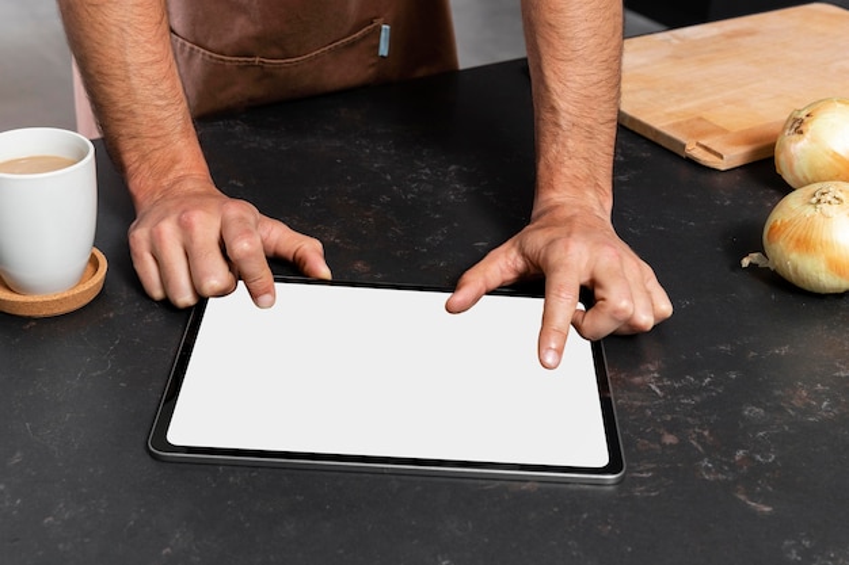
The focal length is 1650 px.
- Length of the tablet (longest side), in inches? Answer in a sentence.
- Measured along its longest side, the tablet is about 9.6 in.
- I need to know which of the tablet and the apron pocket is farther from the camera. Answer in a sentence.
- Comparing how far the tablet and the apron pocket are from the camera, the farther is the apron pocket.
- Distance of the tablet seen at x=388, y=389 relative to the apron pocket seen at x=274, y=73, in inches? Answer in a sentence.
- The distance from the apron pocket seen at x=274, y=73 to the tablet seen at x=388, y=389 is 17.8 in.
